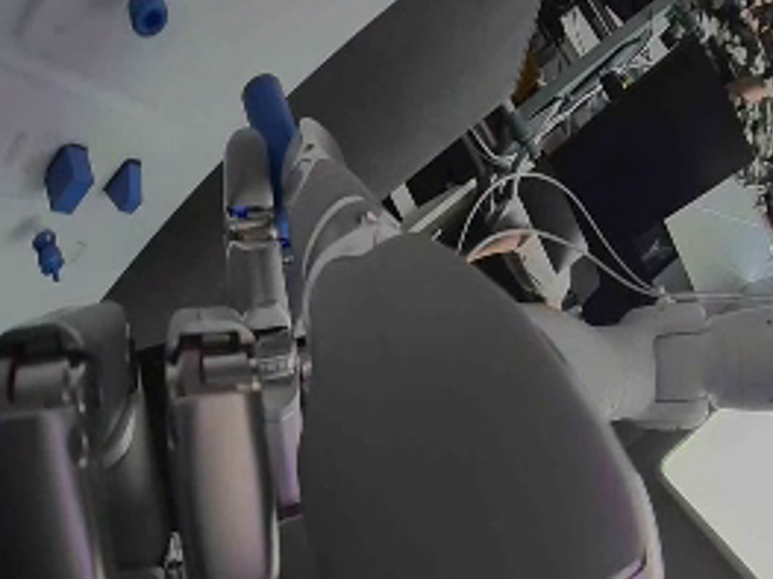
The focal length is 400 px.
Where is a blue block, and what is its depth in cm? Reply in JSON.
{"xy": [69, 180], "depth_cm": 14.4}
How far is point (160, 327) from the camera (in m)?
0.471
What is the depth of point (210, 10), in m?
0.149
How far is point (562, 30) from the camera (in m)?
1.598
